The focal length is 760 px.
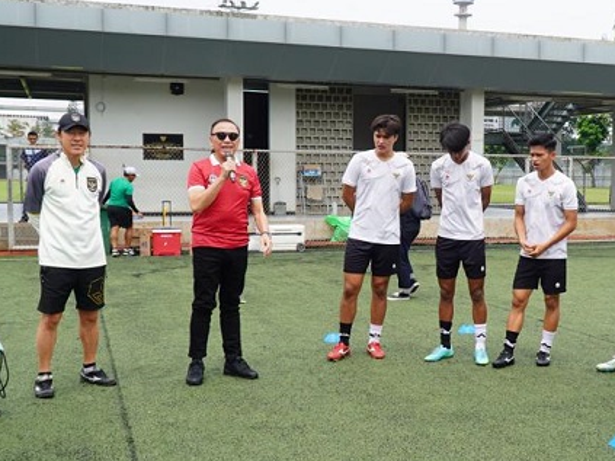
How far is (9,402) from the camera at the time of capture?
572 cm

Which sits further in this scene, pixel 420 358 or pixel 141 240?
pixel 141 240

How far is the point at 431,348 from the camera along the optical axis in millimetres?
7226

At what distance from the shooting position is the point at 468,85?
19473 millimetres

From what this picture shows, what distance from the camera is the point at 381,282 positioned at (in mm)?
6607

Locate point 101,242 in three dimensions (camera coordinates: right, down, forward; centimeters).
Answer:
(-156, 9, 605)

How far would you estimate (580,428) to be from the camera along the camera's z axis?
15.4 ft

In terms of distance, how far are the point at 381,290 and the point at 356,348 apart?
2.84 feet

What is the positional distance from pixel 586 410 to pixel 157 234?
11.2 m

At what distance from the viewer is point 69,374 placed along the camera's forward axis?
21.3 feet

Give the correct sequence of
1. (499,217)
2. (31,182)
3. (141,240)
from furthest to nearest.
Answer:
(499,217) → (141,240) → (31,182)

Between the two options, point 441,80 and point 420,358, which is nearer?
point 420,358

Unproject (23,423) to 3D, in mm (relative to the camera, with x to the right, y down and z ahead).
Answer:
(-1834, 1265, 5191)

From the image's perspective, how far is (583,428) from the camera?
4699 millimetres

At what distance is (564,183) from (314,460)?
3344 mm

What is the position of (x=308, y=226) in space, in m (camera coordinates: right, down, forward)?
(0.05, -0.09, 17.16)

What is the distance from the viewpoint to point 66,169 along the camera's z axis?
5833 millimetres

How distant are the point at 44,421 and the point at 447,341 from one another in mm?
3329

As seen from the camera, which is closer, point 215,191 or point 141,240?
point 215,191

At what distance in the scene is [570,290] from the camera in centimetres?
1071

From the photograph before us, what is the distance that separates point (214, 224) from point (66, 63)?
1296 cm

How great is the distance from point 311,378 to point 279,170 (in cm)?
1341

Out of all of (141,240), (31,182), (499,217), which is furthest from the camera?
(499,217)
